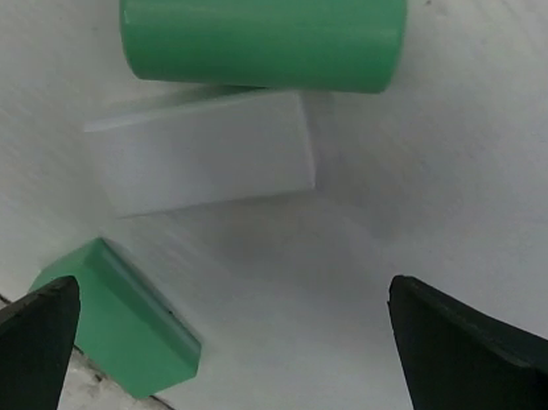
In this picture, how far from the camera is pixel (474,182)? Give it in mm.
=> 149 millimetres.
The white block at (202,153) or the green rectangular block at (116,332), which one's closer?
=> The white block.
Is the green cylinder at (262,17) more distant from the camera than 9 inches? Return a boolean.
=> False
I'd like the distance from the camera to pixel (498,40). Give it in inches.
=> 5.1 inches.
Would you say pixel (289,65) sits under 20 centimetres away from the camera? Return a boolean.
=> True
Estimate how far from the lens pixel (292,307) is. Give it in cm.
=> 17.8 centimetres.
